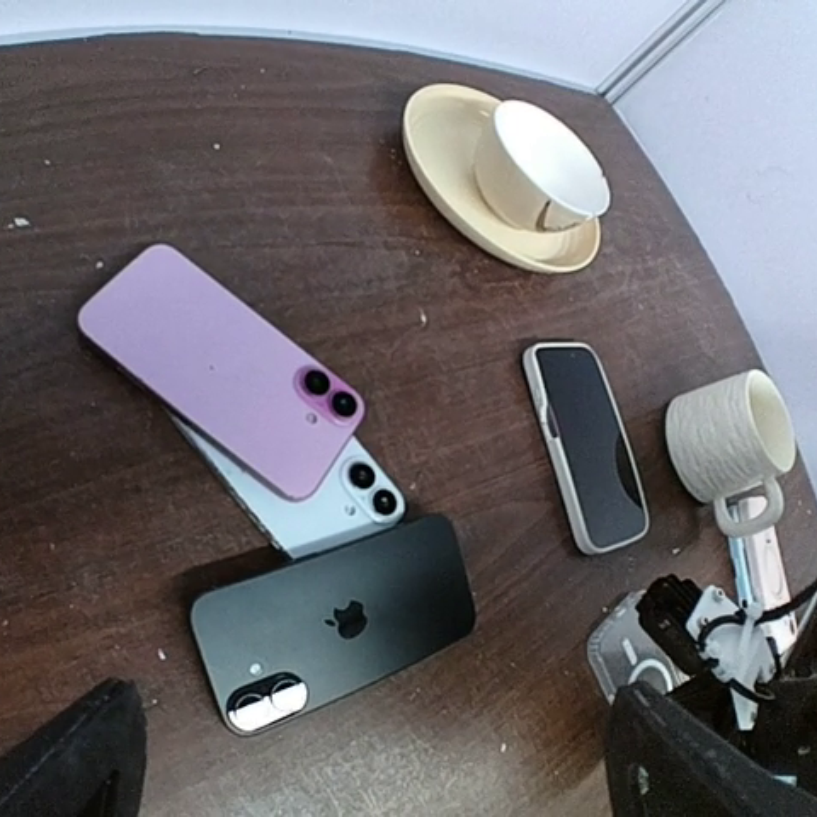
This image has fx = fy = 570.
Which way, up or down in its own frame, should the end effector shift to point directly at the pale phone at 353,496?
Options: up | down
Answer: down
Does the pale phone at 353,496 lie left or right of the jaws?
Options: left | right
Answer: left
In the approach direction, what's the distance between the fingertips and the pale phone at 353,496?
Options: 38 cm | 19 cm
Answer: 19 cm
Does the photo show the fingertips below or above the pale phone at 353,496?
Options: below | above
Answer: below
